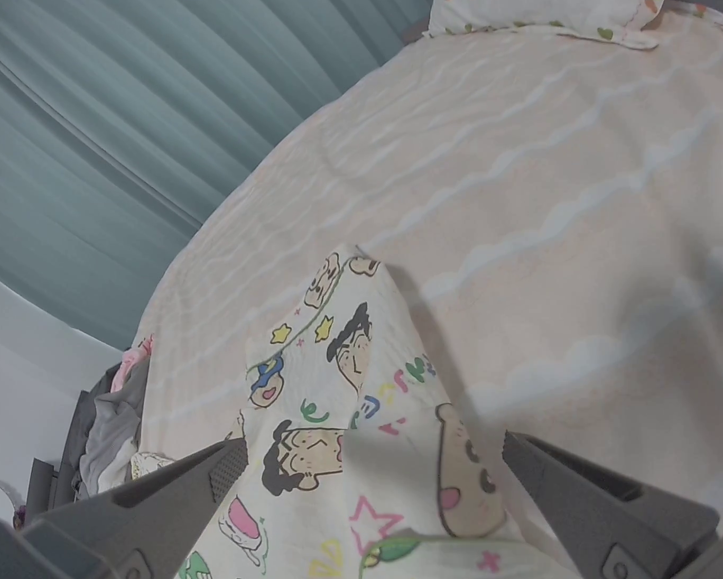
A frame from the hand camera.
Between the spot at pixel <535, 164> and the spot at pixel <614, 267>, the nearer to the camera turns out to be the spot at pixel <614, 267>.
Between the spot at pixel <585, 206> and the spot at pixel <277, 247>, the nearer to the camera turns out to be the spot at pixel <585, 206>.
Between the spot at pixel <214, 357> and the spot at pixel <332, 136>, the nearer to the camera turns out to be the spot at pixel <214, 357>.
